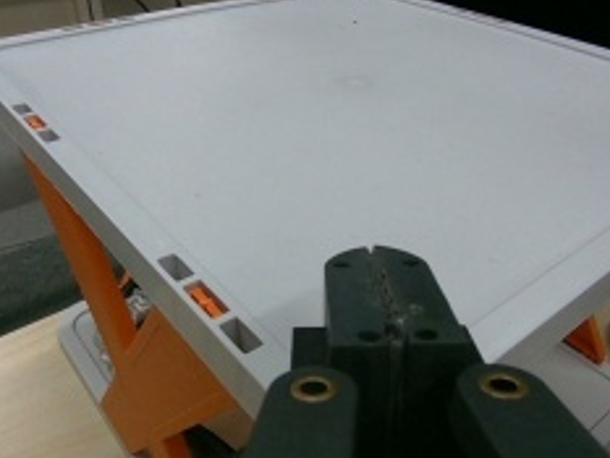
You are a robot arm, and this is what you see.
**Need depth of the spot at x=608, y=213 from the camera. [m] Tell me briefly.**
0.150m from the camera.

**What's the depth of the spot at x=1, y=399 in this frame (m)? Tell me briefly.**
About 0.307m from the camera.

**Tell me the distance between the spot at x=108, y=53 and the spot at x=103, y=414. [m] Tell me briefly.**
Close to 0.180m.

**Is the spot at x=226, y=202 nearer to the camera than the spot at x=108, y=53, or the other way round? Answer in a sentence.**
That would be the spot at x=226, y=202.

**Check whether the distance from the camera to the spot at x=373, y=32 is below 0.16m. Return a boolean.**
false

